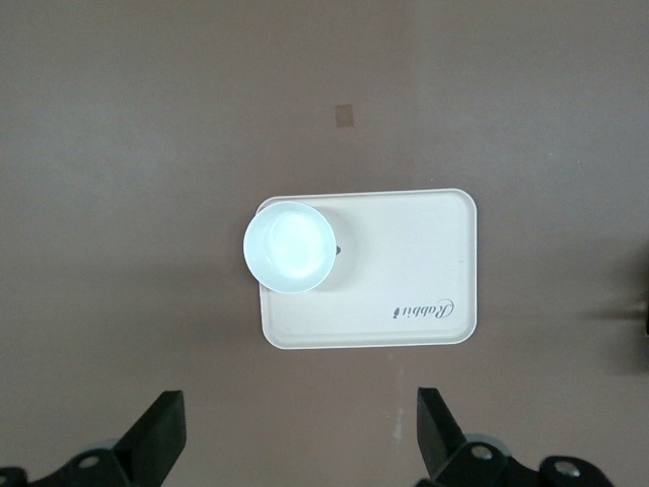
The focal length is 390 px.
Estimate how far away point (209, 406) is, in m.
0.588
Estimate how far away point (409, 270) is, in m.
0.551
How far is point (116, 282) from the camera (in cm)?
57.2
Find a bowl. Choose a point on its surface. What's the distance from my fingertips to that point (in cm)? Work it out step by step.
Where the fingertips would meet: at (303, 396), depth ≈ 16.4 cm
Bowl: at (289, 240), depth ≈ 53.8 cm
Forward = object depth − fingertip depth = 53.8 − 16.4 = 37.4 cm
Right of the fingertips ≈ -4.2 cm
Down from the fingertips ≈ -7.2 cm
Distance = √(forward² + right² + down²) = √(37.4² + (-4.2)² + (-7.2)²) = 38.3 cm
